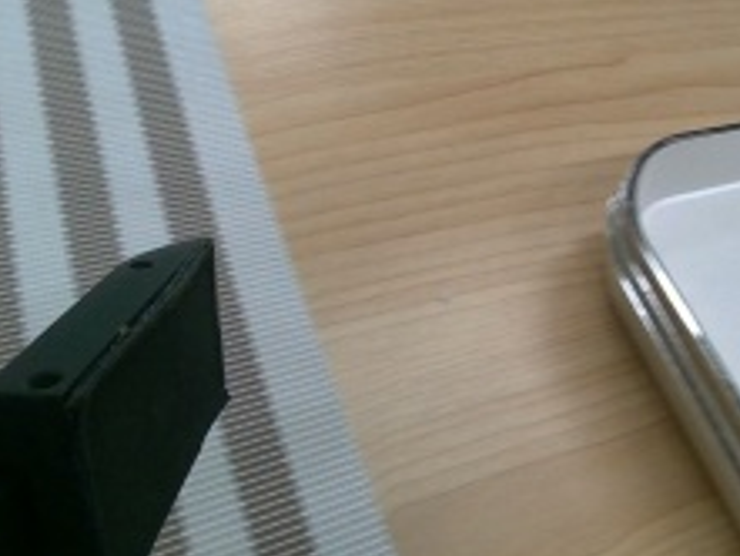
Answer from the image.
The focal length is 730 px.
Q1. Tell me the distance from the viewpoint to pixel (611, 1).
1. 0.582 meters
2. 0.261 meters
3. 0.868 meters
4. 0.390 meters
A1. 2

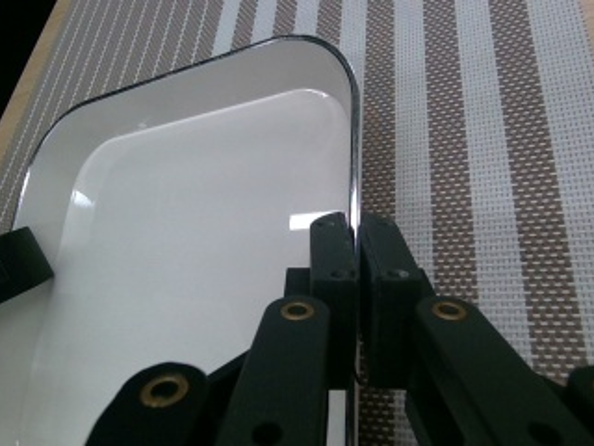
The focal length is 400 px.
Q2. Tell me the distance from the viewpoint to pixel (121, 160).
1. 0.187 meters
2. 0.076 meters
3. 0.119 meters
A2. 1

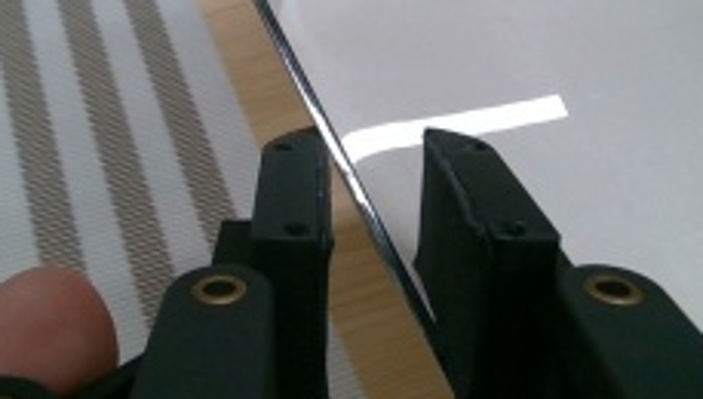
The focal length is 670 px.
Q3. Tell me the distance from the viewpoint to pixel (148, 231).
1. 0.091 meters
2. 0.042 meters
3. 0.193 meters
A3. 3

